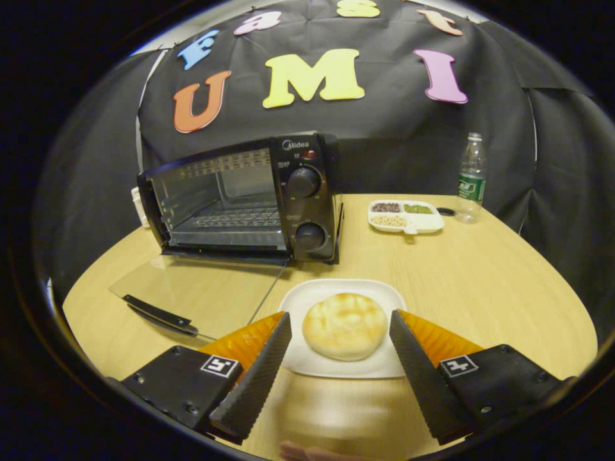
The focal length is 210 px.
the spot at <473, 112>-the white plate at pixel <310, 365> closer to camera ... white plate at pixel <310, 365>
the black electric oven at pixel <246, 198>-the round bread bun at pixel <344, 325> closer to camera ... round bread bun
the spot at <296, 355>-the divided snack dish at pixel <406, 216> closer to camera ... spot at <296, 355>
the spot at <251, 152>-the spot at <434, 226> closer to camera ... spot at <251, 152>
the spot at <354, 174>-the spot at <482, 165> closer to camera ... spot at <482, 165>
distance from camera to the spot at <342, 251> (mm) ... 335
